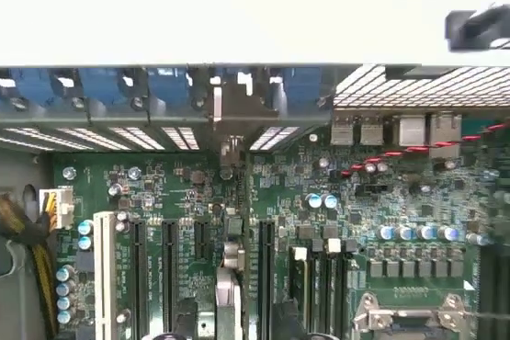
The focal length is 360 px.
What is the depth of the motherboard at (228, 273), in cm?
23.2
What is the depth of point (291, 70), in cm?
10.6
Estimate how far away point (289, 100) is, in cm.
11.8
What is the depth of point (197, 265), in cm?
23.3
